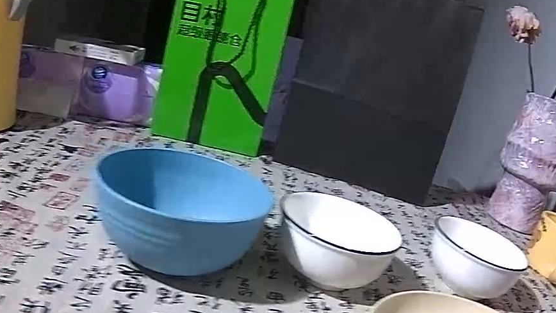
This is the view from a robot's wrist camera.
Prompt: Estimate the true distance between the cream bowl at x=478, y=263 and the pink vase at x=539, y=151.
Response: It's about 42 centimeters.

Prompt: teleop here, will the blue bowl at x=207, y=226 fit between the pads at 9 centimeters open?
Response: No

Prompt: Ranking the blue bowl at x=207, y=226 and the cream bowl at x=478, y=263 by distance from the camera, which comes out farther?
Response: The cream bowl is more distant.

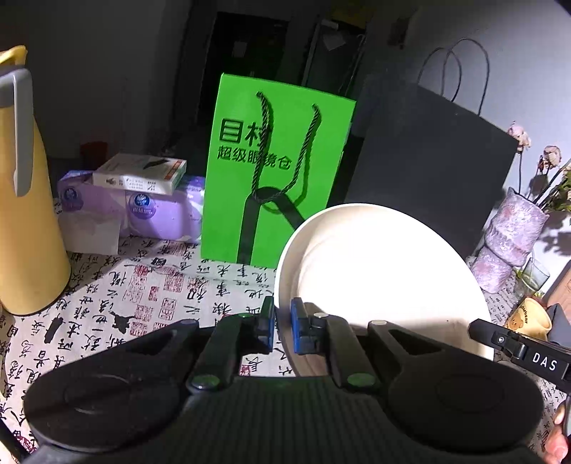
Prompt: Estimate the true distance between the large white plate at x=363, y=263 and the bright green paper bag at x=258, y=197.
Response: It's about 19 centimeters.

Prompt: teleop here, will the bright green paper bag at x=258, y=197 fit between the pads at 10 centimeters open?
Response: No

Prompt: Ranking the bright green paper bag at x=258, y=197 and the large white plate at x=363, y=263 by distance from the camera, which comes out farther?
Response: The bright green paper bag is more distant.

